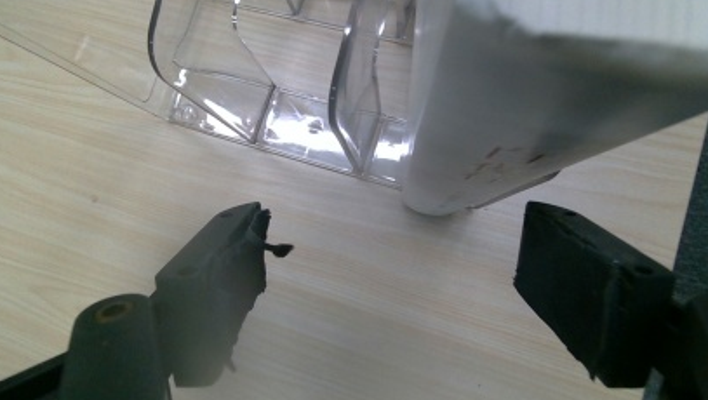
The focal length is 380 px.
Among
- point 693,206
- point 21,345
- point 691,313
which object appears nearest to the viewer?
point 691,313

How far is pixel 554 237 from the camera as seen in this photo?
3.33 inches

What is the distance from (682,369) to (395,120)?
0.715 feet

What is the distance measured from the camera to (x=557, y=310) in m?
0.08

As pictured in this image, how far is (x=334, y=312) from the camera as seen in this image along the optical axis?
0.26 metres

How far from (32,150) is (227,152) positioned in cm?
16.7

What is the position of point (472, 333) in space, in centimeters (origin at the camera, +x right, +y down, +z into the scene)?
(7.6, 8.6, 24.1)

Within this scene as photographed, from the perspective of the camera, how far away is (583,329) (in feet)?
0.25

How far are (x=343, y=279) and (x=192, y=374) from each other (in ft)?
0.62

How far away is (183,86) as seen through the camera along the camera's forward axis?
0.18 meters

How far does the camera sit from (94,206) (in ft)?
0.95

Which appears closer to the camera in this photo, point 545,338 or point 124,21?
point 545,338

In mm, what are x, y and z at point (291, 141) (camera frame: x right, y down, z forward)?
(-44, -42, 271)

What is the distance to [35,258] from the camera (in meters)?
0.29

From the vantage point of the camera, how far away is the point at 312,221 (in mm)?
263

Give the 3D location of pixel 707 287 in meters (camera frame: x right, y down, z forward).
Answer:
(0.795, 0.198, 0.835)

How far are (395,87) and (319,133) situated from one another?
62mm

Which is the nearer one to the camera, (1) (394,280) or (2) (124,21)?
(1) (394,280)

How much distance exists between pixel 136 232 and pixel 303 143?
14.3cm

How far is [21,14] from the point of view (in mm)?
317

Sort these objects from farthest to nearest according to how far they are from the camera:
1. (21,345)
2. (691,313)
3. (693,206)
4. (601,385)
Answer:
(693,206) → (21,345) → (601,385) → (691,313)

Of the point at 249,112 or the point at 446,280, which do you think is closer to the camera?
the point at 446,280

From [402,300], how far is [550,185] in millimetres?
122
